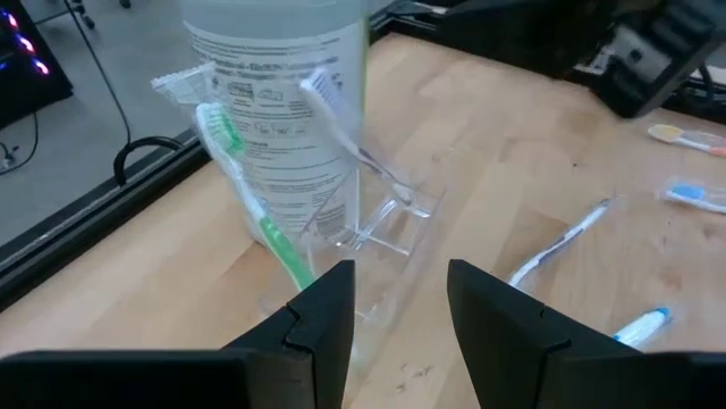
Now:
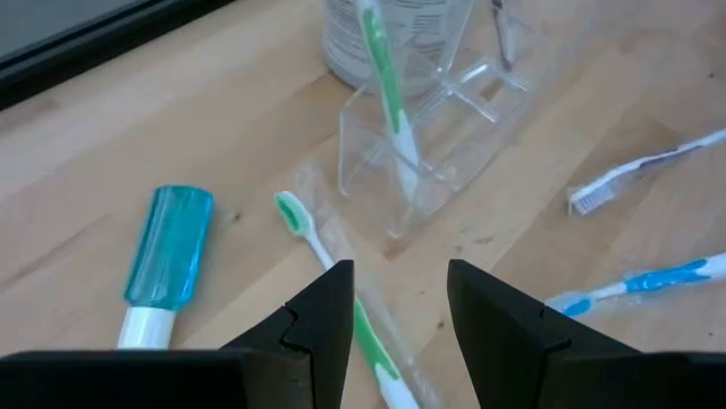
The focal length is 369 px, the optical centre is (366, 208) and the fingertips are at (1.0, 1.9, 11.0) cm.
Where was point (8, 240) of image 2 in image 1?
out of view
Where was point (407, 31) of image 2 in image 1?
[310, 206]
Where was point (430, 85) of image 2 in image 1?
[346, 236]
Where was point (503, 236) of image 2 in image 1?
[439, 363]
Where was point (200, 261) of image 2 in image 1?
out of view
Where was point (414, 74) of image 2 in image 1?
[328, 232]
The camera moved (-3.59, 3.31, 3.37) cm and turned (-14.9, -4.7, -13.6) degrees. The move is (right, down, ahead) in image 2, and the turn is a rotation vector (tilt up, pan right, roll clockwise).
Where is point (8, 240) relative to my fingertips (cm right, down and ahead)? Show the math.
Match in image 1: out of view, so can't triangulate
Estimated depth ≈ 20.9 cm
Right of the camera ≈ -20.5 cm
Down from the camera ≈ 1.9 cm
From the fingertips = (right, down, depth) - fingertips = (-20.5, 1.9, 20.9) - (1.0, 1.9, 11.0) = (-21.5, 0.0, 9.9) cm
Between the fingers? no
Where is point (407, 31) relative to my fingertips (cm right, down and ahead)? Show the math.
Match in image 1: (310, 206)
Lens distortion: small
With the camera's turn undone = (310, 206) rotated by (14.9, 4.7, 13.6) degrees = (353, 99)
Parallax in y = 99 - 31 = 68 px
Pixels from centre = 99 - 208 = -109 px
Depth = (focal length * move down - pixels from centre * move ahead) / parallax = (369 * 3.31 - (-109) * 3.37) / 68 = (1221.39 - (-367.33)) / 68 = 1588.72 / 68 = 23.4 cm
Right of the camera = (x - centre x) * depth / focal length = (407 - 366) * 23.4 / 369 = 2.6 cm
Down from the camera = (y - centre y) * depth / focal length = (31 - 208) * 23.4 / 369 = -11.2 cm
From the fingertips = (right, down, depth) - fingertips = (2.6, -11.2, 23.4) - (1.0, 1.9, 11.0) = (1.6, -13.1, 12.4) cm
Between the fingers? no
